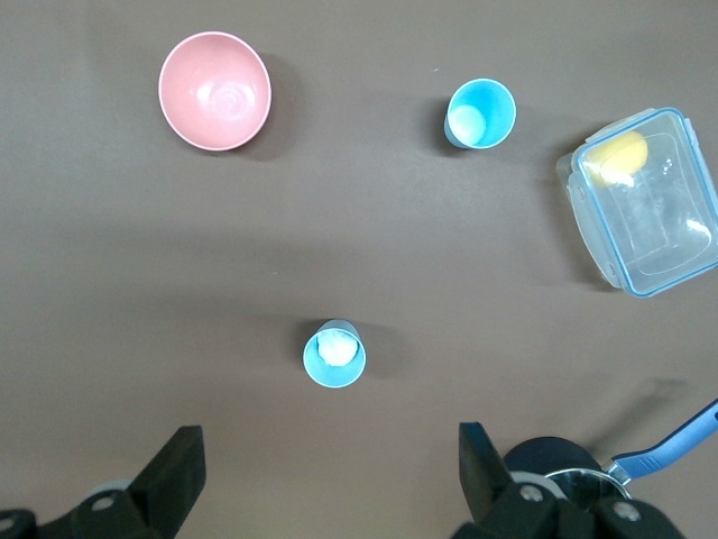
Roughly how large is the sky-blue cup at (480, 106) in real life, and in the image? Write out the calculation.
Real size ≈ 8.1 cm
Edge pixels: (480, 79), (480, 148)
Size in the image = 148 - 79 = 69 px
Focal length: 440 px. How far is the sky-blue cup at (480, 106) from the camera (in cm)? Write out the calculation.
Distance from the camera = focal length · real size / size in the image = 440 · 8.1 / 69 = 51.7 cm
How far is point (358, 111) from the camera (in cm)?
55.8
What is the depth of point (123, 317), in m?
0.609
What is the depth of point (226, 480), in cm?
64.9
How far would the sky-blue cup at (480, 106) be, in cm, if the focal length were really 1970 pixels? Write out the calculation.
Distance from the camera = focal length · real size / size in the image = 1970 · 8.1 / 69 = 231.3 cm
